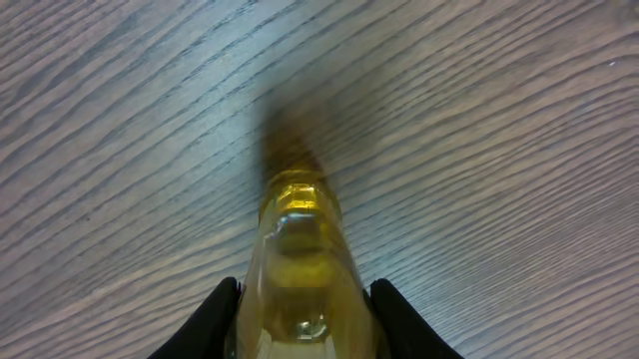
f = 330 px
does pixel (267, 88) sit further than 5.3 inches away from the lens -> yes
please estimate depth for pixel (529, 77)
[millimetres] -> Close to 188 millimetres.
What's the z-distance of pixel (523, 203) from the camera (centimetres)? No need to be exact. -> Looks like 21 centimetres.
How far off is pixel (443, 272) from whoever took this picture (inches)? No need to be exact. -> I'd estimate 9 inches.
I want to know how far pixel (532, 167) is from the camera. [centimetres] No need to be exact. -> I'd say 20 centimetres.
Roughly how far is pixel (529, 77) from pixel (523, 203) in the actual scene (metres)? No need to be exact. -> I get 0.08 metres.
